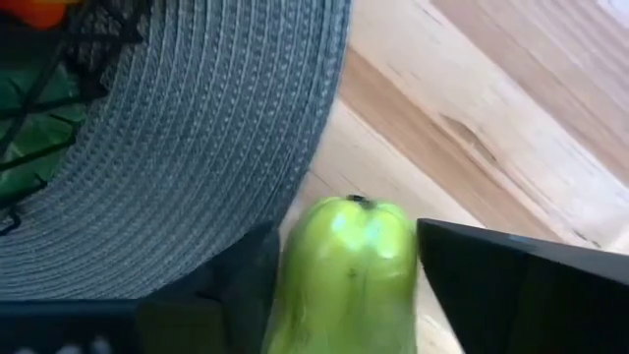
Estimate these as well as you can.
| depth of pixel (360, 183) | 5.0 inches |
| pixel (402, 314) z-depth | 3.7 inches |
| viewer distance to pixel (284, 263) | 4.0 inches |
